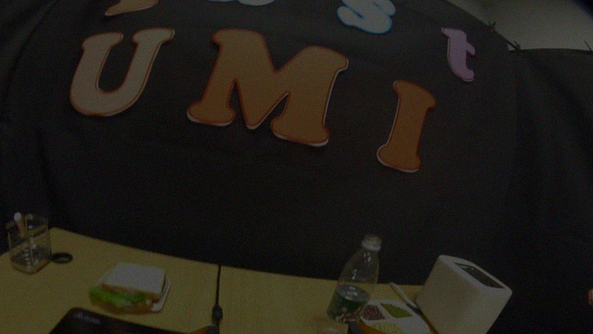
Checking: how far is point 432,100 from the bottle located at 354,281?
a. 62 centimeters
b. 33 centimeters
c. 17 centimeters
a. 62 centimeters

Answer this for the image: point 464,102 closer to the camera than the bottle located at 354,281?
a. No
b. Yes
a. No

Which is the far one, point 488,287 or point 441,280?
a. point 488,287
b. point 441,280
b. point 441,280

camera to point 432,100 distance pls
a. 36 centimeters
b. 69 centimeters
b. 69 centimeters

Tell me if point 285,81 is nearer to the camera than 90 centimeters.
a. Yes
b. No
a. Yes

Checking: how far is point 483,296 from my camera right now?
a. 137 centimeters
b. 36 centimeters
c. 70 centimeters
b. 36 centimeters

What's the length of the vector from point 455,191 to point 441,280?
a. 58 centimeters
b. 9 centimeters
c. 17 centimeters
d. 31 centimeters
d. 31 centimeters

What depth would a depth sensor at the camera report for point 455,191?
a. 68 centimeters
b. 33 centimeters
a. 68 centimeters

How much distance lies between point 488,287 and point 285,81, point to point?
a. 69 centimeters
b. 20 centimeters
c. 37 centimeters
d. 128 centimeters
a. 69 centimeters

